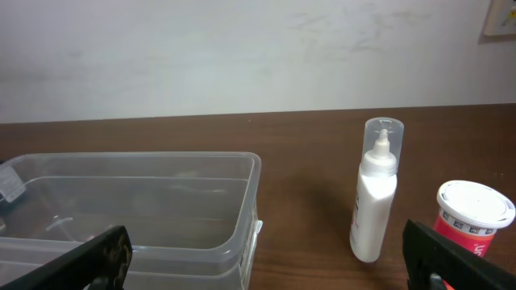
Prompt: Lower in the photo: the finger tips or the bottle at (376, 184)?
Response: The finger tips.

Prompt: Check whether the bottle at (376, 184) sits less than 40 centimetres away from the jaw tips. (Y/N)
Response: Y.

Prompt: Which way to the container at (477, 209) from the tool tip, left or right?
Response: Right.

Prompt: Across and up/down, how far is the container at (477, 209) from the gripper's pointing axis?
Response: Right 153 millimetres and down 45 millimetres.

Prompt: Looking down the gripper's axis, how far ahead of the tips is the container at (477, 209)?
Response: 74 millimetres.

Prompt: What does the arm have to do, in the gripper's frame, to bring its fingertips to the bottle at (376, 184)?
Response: Right 102 millimetres, down 52 millimetres and forward 116 millimetres.

